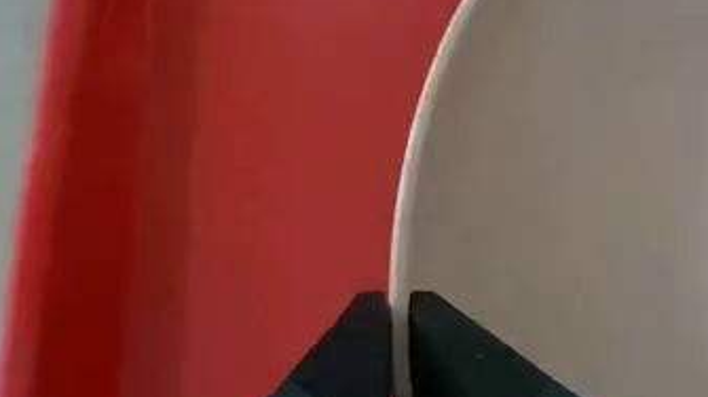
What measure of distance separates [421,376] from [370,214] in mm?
82

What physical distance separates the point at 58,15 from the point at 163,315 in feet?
0.251

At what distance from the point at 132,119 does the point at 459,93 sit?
0.094 meters

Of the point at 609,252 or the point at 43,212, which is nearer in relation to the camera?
the point at 609,252

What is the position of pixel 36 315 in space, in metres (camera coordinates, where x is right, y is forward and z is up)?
(-0.065, 0.138, -0.024)

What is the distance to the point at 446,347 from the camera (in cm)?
8.4

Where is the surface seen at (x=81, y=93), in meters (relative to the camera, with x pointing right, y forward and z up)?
(-0.064, 0.159, 0.025)

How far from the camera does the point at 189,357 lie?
15.6 cm

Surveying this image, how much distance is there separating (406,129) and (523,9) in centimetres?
6.2

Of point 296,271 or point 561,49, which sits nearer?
point 561,49

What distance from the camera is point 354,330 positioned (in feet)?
0.289

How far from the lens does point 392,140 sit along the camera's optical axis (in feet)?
0.576

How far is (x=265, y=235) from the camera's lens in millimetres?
167

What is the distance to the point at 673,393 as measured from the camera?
0.392 feet

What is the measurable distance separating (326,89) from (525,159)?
7.5 cm

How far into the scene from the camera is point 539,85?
0.400 ft

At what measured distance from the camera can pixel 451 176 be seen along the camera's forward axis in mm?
114

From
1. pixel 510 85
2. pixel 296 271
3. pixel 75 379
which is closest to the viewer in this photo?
pixel 510 85

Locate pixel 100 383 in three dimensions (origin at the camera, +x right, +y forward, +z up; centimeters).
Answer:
(-5.5, 14.6, -4.0)

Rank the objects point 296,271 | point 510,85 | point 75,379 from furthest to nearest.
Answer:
point 296,271, point 75,379, point 510,85

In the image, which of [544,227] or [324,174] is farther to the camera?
[324,174]

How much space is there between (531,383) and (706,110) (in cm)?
8.3

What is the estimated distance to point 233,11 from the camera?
0.192 meters
